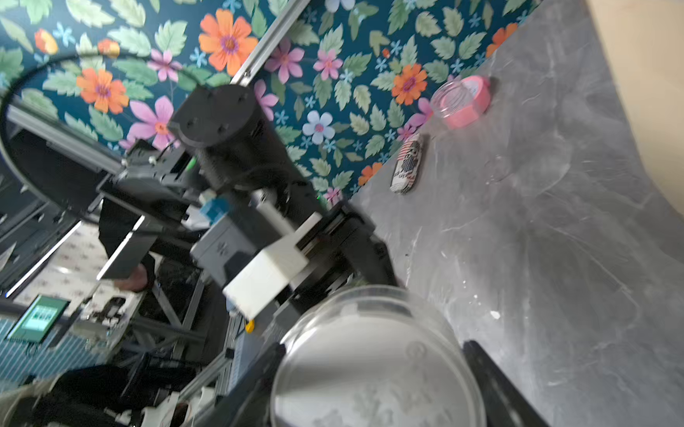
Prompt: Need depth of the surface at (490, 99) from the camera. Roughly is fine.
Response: 533 mm

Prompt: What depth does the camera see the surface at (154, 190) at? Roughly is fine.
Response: 348 mm

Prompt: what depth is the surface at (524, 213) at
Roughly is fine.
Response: 373 mm

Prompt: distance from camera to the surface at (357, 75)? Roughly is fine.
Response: 668 mm

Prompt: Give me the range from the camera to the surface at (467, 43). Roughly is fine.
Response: 647 mm

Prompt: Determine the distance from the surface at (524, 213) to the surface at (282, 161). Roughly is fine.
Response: 359 mm

